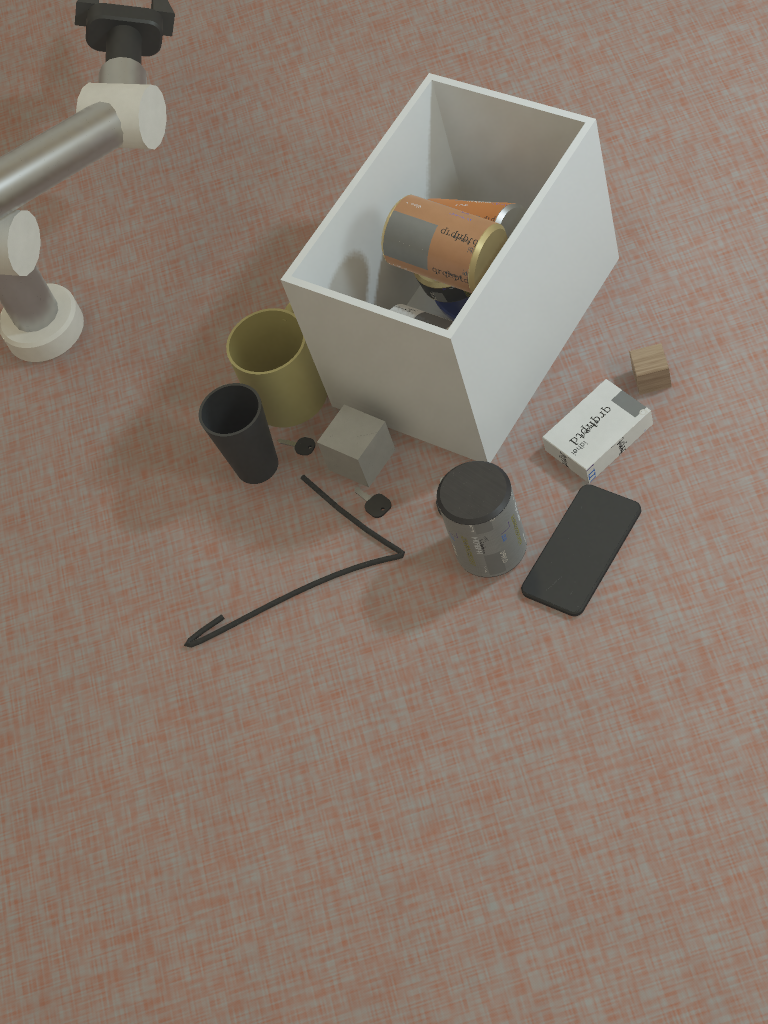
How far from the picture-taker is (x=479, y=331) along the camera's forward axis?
1.80 meters

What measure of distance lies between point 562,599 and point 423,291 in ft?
1.45

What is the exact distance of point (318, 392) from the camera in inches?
79.01

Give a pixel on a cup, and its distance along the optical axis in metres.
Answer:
(240, 431), 1.894 metres

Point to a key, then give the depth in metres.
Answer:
[375,503], 1.937 metres

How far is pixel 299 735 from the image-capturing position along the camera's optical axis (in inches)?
71.33

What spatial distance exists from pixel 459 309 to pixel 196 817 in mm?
639

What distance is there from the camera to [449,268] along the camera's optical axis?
5.987 ft

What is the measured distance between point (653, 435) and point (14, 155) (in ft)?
2.46

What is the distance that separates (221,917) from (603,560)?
0.51 meters

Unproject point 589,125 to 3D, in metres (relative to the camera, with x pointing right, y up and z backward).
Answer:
(0.208, 0.392, -1.863)

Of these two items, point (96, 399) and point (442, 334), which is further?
point (96, 399)

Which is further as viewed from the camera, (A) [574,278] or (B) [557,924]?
(A) [574,278]

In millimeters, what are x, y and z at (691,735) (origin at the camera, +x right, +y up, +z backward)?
(288, -209, -1723)

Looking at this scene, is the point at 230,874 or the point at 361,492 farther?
the point at 361,492

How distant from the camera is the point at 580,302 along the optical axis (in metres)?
2.00

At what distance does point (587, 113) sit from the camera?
217.4 centimetres

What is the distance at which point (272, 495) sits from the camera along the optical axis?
1.98 meters

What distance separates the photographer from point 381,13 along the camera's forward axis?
2342 millimetres
